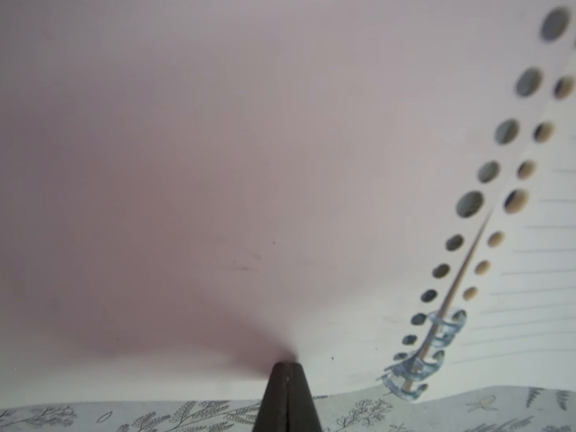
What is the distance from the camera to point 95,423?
0.116 metres

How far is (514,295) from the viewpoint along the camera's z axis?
0.304 ft

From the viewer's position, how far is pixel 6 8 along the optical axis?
52 millimetres

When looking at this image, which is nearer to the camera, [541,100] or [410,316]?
[541,100]

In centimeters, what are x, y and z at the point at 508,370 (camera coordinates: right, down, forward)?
(10.2, 6.7, 11.8)

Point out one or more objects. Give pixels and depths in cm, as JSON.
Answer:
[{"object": "spiral", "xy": [424, 353], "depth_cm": 10.2}]

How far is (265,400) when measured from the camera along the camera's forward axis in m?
0.074

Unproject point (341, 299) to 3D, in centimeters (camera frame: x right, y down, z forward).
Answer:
(1.8, 2.6, 8.5)

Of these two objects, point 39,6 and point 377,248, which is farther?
point 377,248

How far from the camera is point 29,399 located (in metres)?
0.100

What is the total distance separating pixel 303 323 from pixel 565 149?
0.087 meters

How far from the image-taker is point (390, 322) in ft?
0.301

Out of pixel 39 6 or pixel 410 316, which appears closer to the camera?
pixel 39 6

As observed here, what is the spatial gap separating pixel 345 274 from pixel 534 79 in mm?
64

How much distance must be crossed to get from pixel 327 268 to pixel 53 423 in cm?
13.6

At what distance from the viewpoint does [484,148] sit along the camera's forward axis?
2.61 inches

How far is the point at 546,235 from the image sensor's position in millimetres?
82

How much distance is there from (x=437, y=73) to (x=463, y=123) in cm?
1.4
